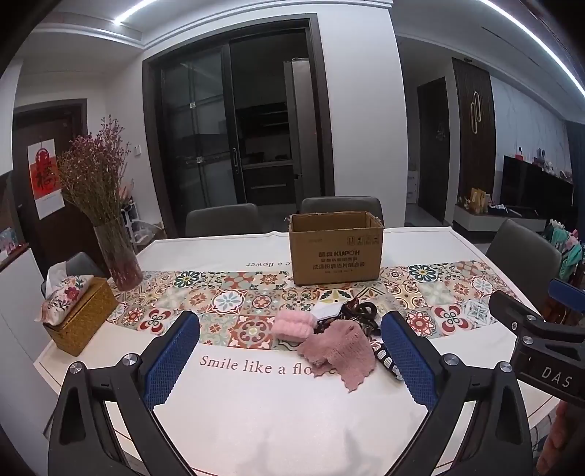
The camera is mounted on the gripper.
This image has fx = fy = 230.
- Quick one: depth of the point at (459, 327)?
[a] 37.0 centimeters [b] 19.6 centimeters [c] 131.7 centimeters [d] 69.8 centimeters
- [a]
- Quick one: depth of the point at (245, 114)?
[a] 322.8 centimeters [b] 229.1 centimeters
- [a]
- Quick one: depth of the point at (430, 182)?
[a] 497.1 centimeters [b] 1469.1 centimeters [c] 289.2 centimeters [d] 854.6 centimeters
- [c]
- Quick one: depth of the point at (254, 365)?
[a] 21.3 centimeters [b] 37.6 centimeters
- [b]
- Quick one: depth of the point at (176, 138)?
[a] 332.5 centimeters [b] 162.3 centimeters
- [b]
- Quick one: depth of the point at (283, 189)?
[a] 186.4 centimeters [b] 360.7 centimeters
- [b]
